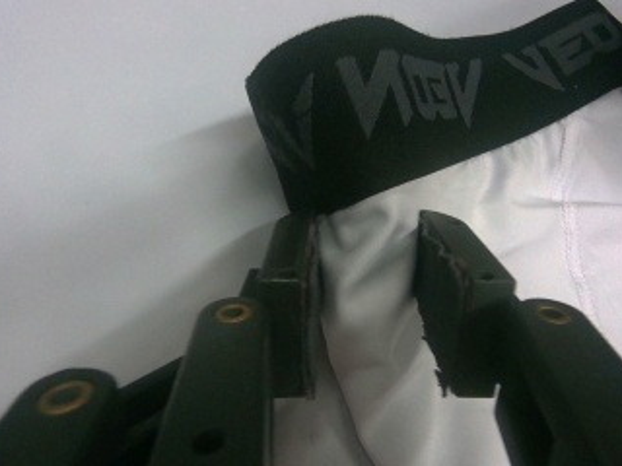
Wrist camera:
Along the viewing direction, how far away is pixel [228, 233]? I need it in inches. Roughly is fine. 4 inches
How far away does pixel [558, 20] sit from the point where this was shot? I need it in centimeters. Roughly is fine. 13 centimeters
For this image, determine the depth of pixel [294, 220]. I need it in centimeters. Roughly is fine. 9 centimeters
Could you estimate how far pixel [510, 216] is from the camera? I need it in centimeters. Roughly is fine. 12 centimeters
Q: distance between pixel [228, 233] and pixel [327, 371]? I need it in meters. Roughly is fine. 0.04 meters
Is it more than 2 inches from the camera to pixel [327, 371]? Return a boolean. True
